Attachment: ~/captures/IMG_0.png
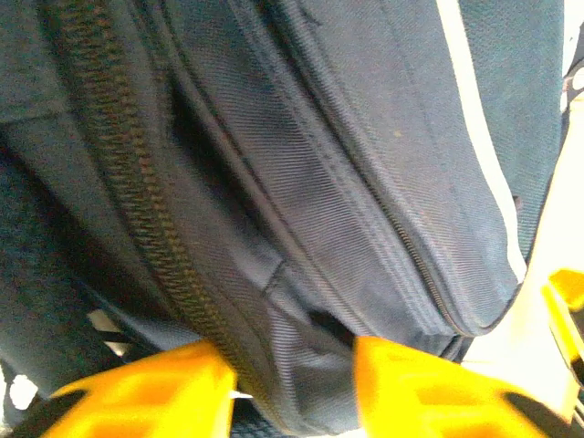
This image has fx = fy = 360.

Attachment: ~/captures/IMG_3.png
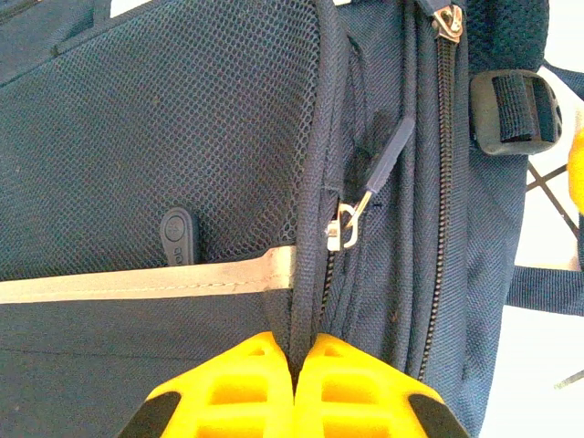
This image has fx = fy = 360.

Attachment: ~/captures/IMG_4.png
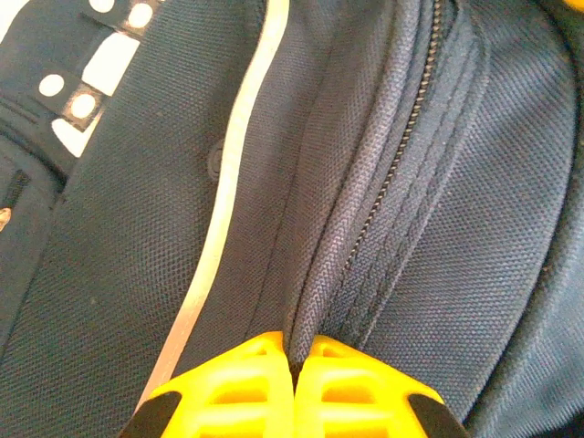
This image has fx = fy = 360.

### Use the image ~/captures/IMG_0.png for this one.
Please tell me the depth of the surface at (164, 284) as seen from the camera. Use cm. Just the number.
7.6

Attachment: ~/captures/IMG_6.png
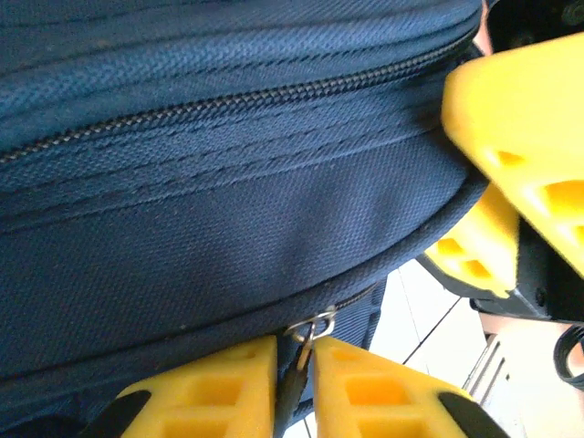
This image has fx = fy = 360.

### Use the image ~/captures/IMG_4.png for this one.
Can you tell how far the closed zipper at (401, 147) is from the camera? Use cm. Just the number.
8.4

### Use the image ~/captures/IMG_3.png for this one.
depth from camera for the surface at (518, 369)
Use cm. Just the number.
19.8

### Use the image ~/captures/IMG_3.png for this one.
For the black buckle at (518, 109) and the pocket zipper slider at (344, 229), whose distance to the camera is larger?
black buckle

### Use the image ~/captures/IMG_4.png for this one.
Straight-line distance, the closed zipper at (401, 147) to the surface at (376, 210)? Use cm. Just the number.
1.6

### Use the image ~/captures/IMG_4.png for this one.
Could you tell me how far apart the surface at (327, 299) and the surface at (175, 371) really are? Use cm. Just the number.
7.3

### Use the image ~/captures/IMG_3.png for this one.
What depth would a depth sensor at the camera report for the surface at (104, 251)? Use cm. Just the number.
13.5

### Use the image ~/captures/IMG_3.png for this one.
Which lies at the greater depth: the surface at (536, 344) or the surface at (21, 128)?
surface at (536, 344)

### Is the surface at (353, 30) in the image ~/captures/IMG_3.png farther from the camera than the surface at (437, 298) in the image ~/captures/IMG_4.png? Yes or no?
Yes.

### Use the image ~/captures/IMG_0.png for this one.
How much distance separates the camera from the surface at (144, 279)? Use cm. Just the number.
7.8

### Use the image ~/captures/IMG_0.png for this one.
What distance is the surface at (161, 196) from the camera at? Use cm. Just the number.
7.1

